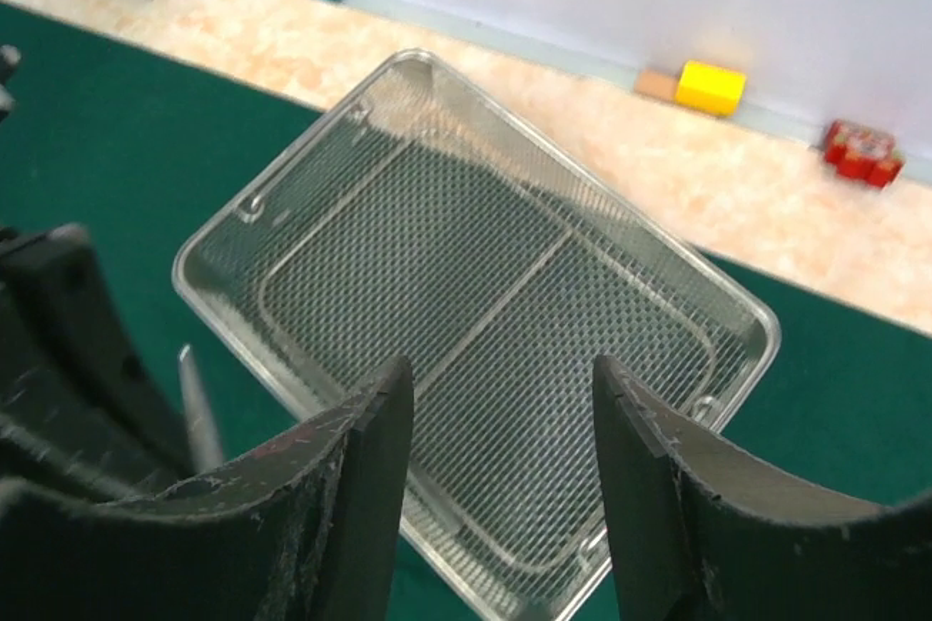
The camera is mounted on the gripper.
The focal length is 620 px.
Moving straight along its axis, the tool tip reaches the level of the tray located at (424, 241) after 262 millimeters.
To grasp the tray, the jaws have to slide left.
